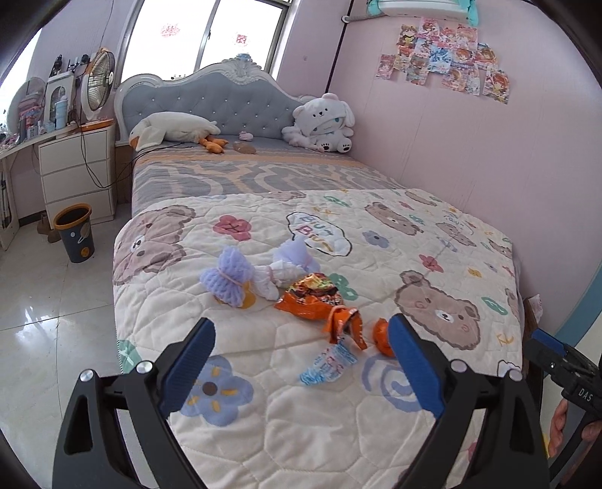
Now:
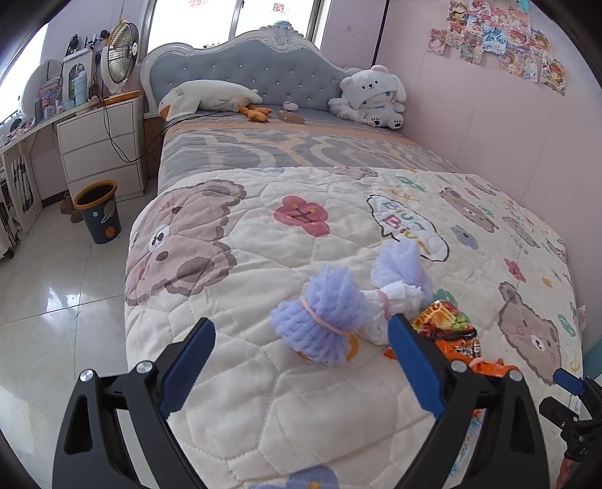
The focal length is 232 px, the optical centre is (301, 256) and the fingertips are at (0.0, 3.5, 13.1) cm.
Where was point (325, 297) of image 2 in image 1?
[224, 260]
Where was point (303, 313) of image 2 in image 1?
[214, 271]
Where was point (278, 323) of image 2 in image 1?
[203, 278]
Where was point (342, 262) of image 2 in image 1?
[256, 255]
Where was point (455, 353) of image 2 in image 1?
[319, 302]
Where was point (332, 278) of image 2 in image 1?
[227, 250]
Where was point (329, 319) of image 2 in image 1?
[227, 273]
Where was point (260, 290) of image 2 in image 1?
[197, 268]
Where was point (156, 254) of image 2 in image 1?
[136, 252]
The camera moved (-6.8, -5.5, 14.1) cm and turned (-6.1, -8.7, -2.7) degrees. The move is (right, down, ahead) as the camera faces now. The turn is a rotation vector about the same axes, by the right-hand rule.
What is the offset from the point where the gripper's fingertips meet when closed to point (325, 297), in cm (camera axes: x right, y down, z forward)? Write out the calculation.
Match in image 1: (224, 260)
Lens distortion: small
Corrected for the turn = (224, 260) rotated by (6.1, 8.7, 2.7) degrees = (262, 233)
Shift in y = 233 − 297 = -64 px
Pixels from centre = 233 − 256 = -23 px
Depth = (focal length × move down − pixels from centre × move ahead) ÷ shift = (232 × (-5.5) − (-23) × 14.1) ÷ (-64) = (-1276 − (-324.3)) ÷ (-64) = -951.7 ÷ (-64) = 14.9 cm
Right of the camera = (x − centre x) × depth ÷ focal length = (325 − 301) × 14.9 ÷ 232 = 1.5 cm
Down from the camera = (y − centre y) × depth ÷ focal length = (297 − 256) × 14.9 ÷ 232 = 2.6 cm
From the fingertips = (right, down, depth) − fingertips = (1.5, 2.6, 14.9) − (0.0, 3.5, 13.1) = (1.5, -0.9, 1.8) cm
Between the fingers? no
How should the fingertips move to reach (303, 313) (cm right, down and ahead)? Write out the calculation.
Match in image 1: (214, 271)
Lens distortion: small
Corrected for the turn = (214, 271) rotated by (6.1, 8.7, 2.7) degrees = (252, 243)
Shift in y = 243 − 313 = -70 px
Pixels from centre = 243 − 256 = -13 px
Depth = (focal length × move down − pixels from centre × move ahead) ÷ shift = (232 × (-5.5) − (-13) × 14.1) ÷ (-70) = (-1276 − (-183.3)) ÷ (-70) = -1092.7 ÷ (-70) = 15.6 cm
Right of the camera = (x − centre x) × depth ÷ focal length = (303 − 301) × 15.6 ÷ 232 = 0.1 cm
Down from the camera = (y − centre y) × depth ÷ focal length = (313 − 256) × 15.6 ÷ 232 = 3.8 cm
From the fingertips = (right, down, depth) − fingertips = (0.1, 3.8, 15.6) − (0.0, 3.5, 13.1) = (0.1, 0.3, 2.5) cm
Between the fingers? no
